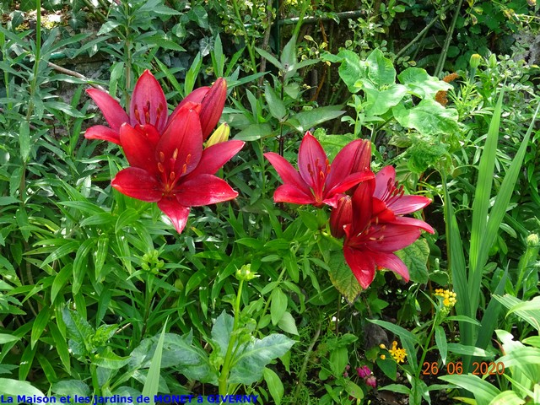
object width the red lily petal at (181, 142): 5 cm
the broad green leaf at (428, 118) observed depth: 117 cm
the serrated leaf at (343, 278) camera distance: 113 cm
